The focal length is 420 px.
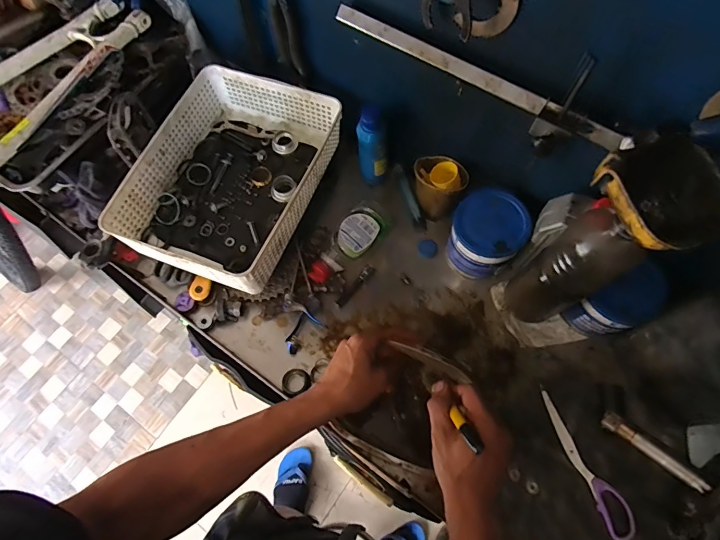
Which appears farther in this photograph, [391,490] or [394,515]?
[394,515]

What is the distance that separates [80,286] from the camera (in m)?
1.601

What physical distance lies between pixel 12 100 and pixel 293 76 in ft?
1.535

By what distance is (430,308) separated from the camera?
634mm

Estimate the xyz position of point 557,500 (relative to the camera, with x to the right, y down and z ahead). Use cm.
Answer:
(25.3, 29.6, 52.7)

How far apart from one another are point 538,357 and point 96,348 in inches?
59.73

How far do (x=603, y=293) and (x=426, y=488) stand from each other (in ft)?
1.128

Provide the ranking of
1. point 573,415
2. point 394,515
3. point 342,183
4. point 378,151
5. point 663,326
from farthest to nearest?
point 394,515 → point 342,183 → point 378,151 → point 573,415 → point 663,326

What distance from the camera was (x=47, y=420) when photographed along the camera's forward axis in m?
1.379

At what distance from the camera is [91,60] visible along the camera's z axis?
26.31 inches

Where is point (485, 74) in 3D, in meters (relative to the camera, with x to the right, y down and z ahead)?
(0.140, -0.219, 0.480)

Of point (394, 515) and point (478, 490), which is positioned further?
point (394, 515)

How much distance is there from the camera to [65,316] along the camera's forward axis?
1538mm

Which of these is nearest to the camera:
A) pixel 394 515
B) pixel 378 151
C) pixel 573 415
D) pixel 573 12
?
pixel 573 12

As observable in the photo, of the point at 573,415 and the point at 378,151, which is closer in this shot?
the point at 573,415

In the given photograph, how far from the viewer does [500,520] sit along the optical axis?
511mm

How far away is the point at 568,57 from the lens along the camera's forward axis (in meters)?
0.423

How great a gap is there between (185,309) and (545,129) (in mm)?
547

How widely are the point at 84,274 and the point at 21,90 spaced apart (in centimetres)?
109.7

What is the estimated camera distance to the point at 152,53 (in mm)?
726

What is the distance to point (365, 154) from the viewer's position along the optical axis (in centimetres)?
65.9

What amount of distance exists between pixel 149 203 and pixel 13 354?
1.308 m

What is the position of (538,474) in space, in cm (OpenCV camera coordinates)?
(23.1, 26.7, 53.5)
